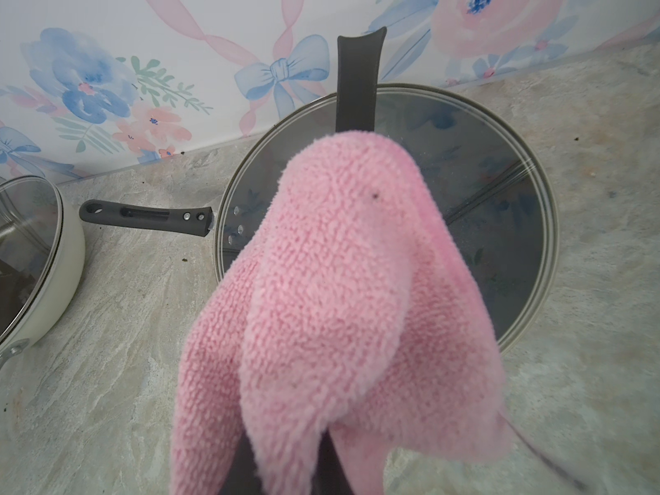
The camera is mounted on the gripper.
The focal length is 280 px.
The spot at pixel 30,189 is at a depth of 16.8 in.
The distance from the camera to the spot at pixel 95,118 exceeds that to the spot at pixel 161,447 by 4.9 in.
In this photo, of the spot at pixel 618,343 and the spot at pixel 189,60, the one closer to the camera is the spot at pixel 618,343.
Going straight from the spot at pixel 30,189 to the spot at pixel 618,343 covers 32.7 in.
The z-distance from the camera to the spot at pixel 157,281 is 15.6 in.
